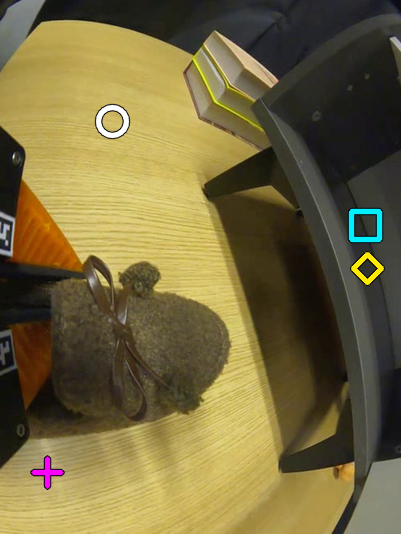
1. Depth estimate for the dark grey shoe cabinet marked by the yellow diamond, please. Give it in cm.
25.3 cm.
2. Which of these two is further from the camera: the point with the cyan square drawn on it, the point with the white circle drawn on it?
The point with the cyan square drawn on it.
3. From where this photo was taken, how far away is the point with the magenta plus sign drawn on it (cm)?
9.8 cm.
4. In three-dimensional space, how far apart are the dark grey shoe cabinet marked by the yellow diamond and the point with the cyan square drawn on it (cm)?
15.0 cm.
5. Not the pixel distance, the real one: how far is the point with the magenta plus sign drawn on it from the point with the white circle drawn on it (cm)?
32.0 cm.
